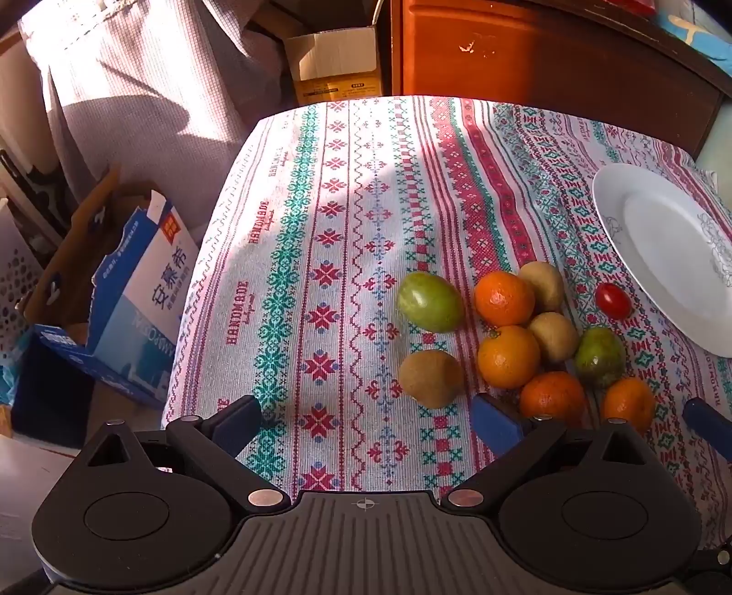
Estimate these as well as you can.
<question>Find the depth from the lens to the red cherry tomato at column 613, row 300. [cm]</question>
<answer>about 16.9 centimeters</answer>
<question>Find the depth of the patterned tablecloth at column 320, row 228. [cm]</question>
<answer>about 21.9 centimeters</answer>
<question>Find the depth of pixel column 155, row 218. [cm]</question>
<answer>about 36.4 centimeters</answer>
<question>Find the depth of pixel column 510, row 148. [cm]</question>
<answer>about 26.1 centimeters</answer>
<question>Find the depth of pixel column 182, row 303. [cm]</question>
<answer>about 45.0 centimeters</answer>
